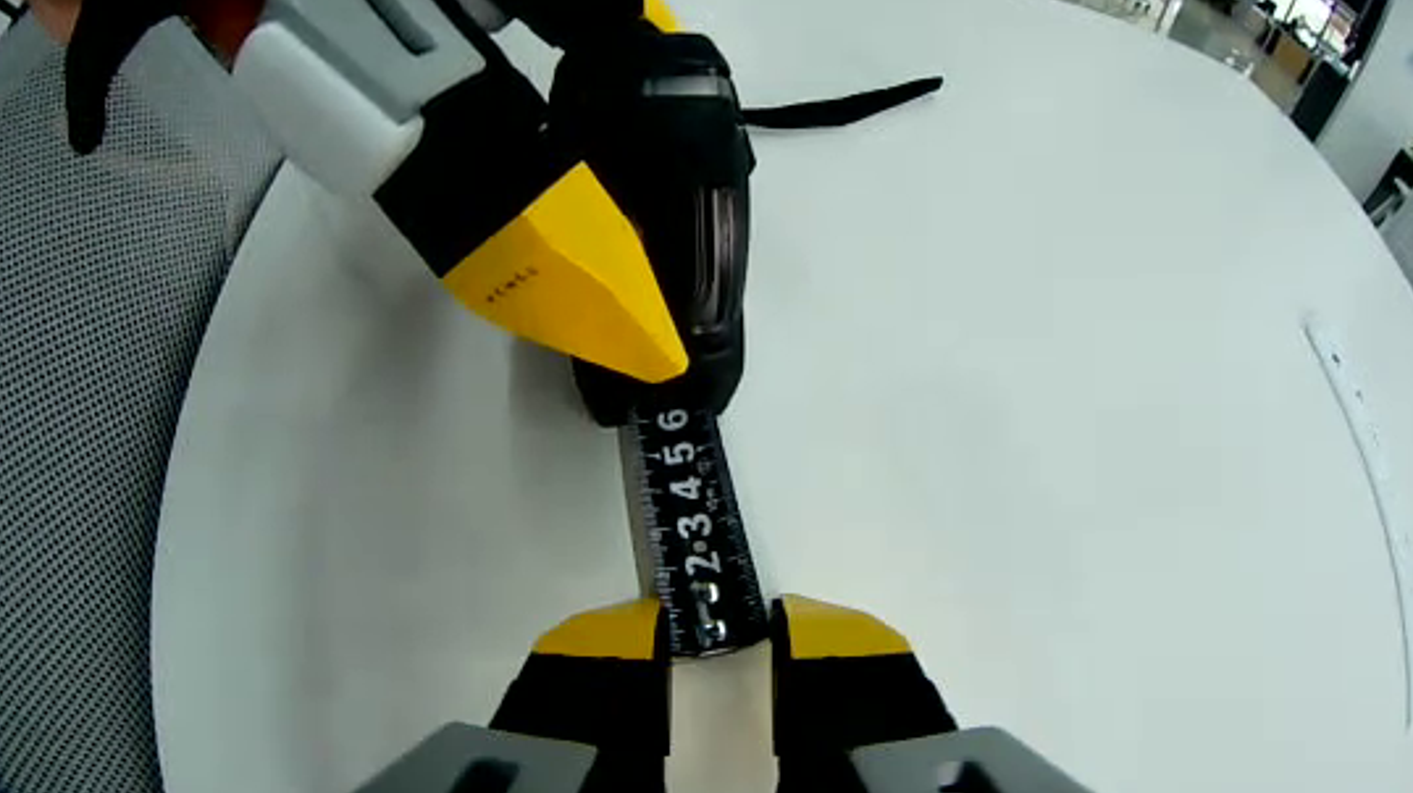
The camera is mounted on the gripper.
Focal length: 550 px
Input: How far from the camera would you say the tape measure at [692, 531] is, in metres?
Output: 0.127 m.
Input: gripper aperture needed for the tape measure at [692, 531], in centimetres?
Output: 2.5 cm.
